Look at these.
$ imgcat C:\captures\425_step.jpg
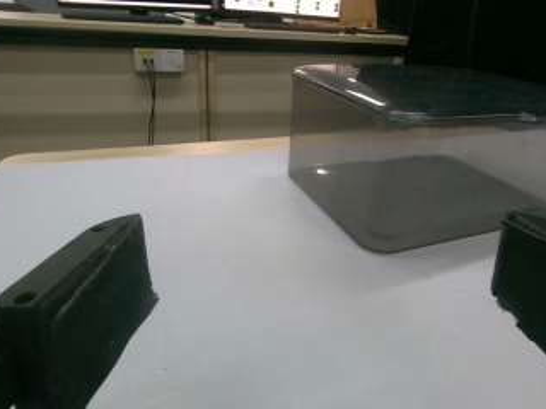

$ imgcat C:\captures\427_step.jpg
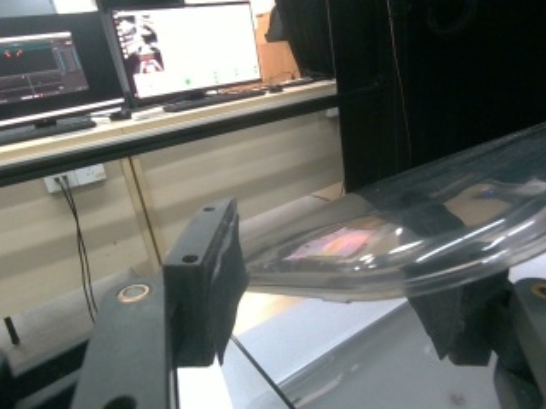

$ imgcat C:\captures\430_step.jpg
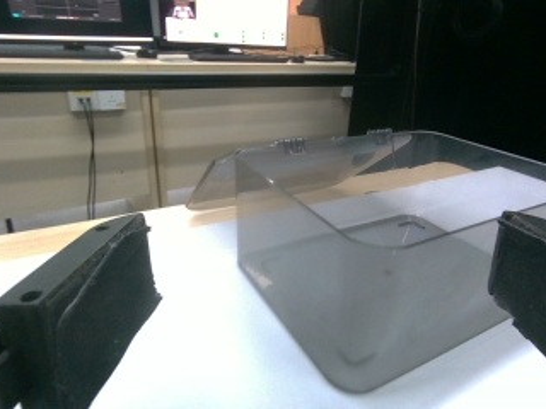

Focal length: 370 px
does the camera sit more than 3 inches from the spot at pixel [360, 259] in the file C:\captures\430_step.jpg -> Yes
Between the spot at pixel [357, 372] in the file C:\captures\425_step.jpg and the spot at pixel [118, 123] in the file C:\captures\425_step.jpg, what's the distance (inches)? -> 55.3 inches
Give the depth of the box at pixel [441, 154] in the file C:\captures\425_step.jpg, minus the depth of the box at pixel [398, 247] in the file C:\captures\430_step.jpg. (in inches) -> 2.6 inches
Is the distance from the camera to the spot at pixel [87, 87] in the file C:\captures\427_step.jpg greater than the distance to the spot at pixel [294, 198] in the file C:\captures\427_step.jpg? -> No
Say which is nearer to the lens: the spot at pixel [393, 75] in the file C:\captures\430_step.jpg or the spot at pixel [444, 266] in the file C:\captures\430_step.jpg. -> The spot at pixel [444, 266] in the file C:\captures\430_step.jpg
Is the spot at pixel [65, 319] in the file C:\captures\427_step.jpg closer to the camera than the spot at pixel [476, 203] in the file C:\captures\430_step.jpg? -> No
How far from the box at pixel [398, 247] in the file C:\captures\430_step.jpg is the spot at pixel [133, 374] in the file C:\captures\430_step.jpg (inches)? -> 6.5 inches
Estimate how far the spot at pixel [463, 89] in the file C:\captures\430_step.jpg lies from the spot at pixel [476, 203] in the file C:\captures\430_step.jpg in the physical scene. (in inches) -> 48.3 inches
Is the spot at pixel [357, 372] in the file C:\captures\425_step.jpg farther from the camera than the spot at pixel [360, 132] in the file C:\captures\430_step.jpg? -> No
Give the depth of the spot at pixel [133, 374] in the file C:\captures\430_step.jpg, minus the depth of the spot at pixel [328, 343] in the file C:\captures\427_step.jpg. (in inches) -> -2.3 inches
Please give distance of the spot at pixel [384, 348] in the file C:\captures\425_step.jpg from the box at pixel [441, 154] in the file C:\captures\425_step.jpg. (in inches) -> 5.0 inches
